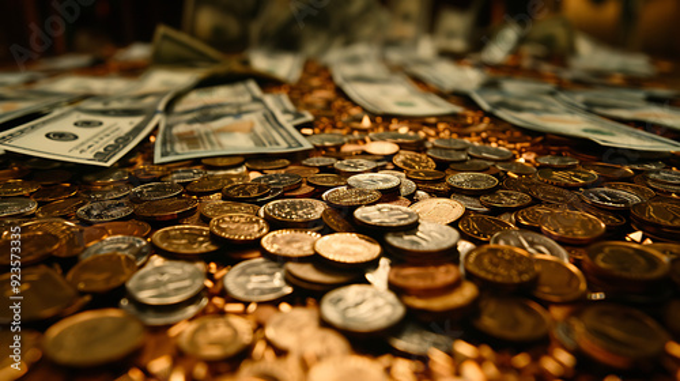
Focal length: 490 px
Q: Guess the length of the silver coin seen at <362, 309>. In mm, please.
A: 20 mm
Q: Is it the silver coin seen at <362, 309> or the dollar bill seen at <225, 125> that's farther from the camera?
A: the dollar bill
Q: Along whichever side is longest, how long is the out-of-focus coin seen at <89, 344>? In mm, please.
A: 23 mm
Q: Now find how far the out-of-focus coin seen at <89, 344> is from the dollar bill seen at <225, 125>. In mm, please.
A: 182 mm
